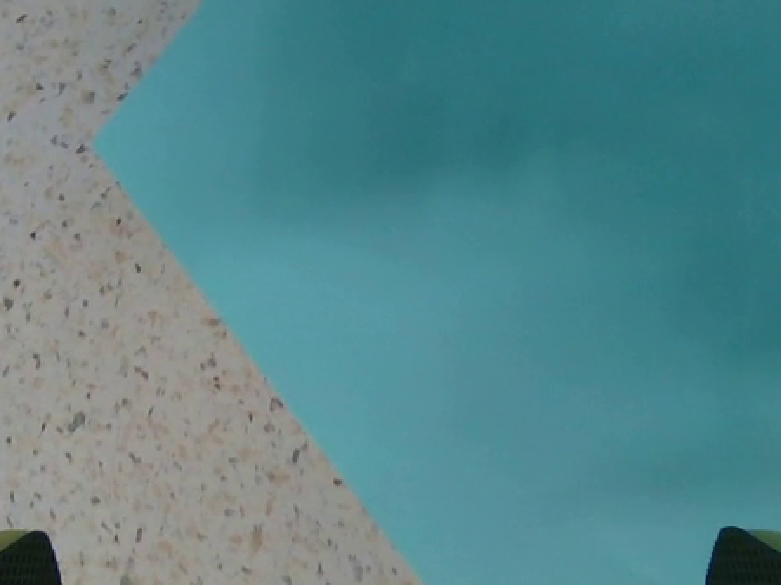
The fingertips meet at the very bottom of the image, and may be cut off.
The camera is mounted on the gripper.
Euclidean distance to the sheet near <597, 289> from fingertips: 0.070 m.
